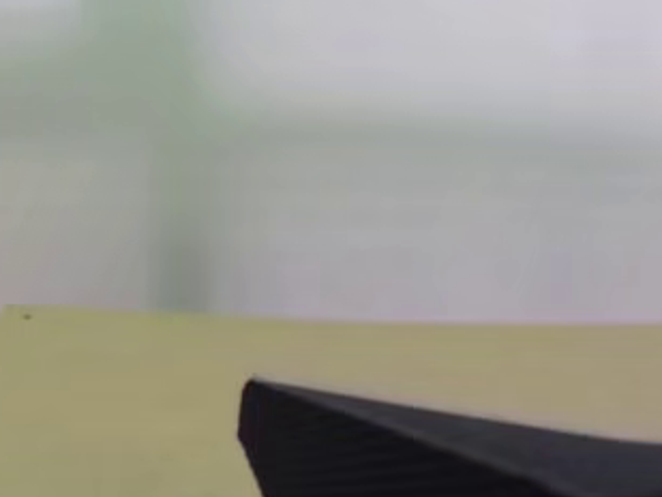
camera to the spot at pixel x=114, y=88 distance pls about 60.3 cm
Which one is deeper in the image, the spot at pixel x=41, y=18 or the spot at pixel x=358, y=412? the spot at pixel x=41, y=18
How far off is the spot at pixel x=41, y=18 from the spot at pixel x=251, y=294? about 30.7 cm
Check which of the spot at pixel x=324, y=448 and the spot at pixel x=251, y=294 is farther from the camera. the spot at pixel x=251, y=294
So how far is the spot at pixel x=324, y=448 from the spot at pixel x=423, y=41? about 57.8 cm
